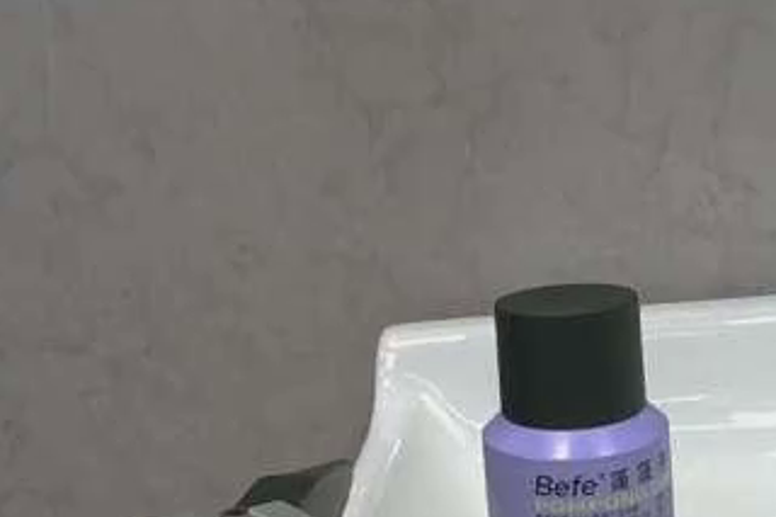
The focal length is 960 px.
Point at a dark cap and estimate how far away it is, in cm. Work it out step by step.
Location: (568, 341)
Edge pixels: (498, 361), (640, 352)
Apparent span = √((640 - 498)² + (361 - 352)²) = 142 px
Real span ≈ 3.2 cm
Depth = focal length · real span / apparent span = 960 · 3.2 / 142 = 21.6 cm
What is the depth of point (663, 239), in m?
0.429
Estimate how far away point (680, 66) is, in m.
0.414
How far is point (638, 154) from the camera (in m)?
0.423
